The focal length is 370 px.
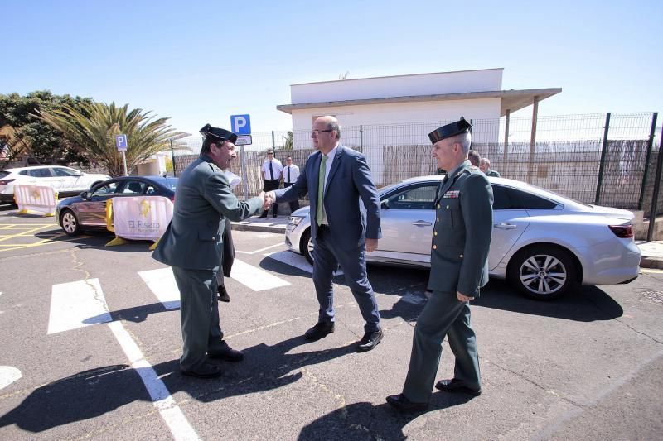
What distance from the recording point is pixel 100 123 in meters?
20.2

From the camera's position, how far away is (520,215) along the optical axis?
469 cm

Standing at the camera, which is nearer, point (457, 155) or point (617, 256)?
point (457, 155)

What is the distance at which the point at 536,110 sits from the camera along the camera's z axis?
18.7 metres

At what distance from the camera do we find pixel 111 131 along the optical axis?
66.1 feet

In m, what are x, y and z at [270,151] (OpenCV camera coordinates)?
(-1.79, -2.02, 10.84)

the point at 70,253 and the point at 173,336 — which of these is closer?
the point at 173,336

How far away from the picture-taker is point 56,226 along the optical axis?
34.8 feet

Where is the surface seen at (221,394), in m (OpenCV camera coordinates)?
(-0.83, 1.31, 2.79)

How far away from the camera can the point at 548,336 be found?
3.67 meters

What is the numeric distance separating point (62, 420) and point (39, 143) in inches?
1067

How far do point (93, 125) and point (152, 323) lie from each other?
20492 mm

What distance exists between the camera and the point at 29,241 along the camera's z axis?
8578mm

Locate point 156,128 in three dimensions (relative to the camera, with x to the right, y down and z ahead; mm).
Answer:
(-10311, -5412, 21688)

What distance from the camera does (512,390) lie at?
2793mm

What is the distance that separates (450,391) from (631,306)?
3181 millimetres

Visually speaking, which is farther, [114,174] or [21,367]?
[114,174]

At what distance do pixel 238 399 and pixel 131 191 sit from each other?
274 inches

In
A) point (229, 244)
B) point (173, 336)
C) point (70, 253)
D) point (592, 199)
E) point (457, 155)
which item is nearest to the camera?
point (457, 155)

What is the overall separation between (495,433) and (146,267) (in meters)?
5.70

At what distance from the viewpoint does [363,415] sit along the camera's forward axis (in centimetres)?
253

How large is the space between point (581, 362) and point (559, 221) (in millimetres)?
1907

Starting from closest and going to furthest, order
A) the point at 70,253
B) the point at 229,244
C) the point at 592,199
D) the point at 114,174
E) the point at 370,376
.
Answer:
the point at 370,376 → the point at 229,244 → the point at 70,253 → the point at 592,199 → the point at 114,174
